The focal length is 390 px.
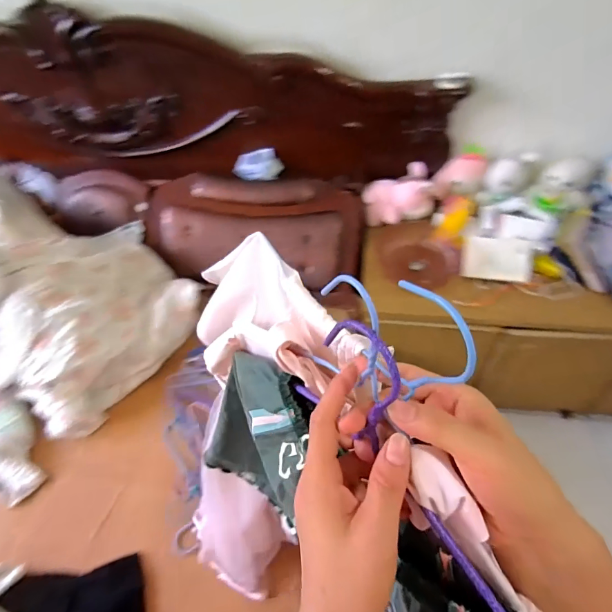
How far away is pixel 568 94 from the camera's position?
102.8cm

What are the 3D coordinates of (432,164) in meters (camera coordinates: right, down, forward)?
(0.400, -0.448, 1.223)

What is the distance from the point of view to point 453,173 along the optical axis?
1201mm

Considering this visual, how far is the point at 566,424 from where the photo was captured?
4.680 ft

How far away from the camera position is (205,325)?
0.508 m

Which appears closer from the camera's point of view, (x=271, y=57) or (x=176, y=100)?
(x=271, y=57)

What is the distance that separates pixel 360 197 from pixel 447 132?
1.033ft

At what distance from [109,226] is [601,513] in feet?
6.630

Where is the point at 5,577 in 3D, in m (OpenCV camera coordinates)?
(-0.625, 0.563, 0.804)

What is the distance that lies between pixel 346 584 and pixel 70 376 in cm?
98.9

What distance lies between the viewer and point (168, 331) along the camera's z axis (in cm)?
111.0

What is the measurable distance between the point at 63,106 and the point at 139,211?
37.2cm

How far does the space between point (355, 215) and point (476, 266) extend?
1.294 ft

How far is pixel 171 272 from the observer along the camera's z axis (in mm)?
1252

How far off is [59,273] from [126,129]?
1.875 ft

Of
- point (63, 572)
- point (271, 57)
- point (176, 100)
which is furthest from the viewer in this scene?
point (176, 100)

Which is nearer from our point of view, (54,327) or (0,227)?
(54,327)

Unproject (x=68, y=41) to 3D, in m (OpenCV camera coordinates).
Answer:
(-0.639, -0.711, 1.039)

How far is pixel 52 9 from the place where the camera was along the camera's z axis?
1.029 metres

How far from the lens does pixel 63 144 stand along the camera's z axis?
131.2 centimetres

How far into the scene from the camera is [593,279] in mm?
1052

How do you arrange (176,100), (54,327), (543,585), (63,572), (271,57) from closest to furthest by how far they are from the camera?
(543,585) → (63,572) → (54,327) → (271,57) → (176,100)

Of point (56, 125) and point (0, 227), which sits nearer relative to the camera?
point (0, 227)
